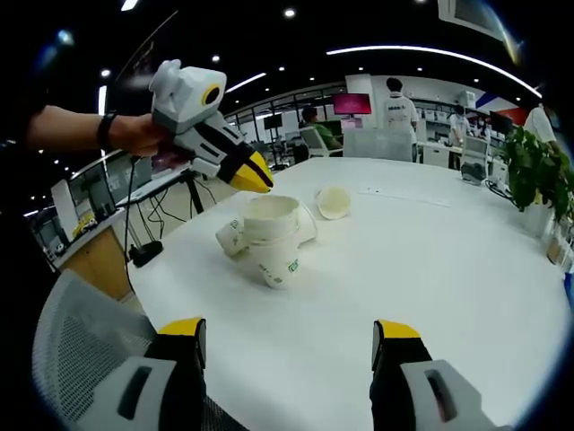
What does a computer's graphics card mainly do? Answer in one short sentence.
A graphics card processes and renders the images shown on a computer's display.
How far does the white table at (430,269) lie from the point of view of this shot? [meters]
0.231 m.
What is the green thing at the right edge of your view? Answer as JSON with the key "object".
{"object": "potted plant"}
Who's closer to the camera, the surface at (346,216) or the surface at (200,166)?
The surface at (200,166).
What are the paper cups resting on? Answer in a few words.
On the white table.
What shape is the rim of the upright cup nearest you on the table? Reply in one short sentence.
The rim of the cup is round.
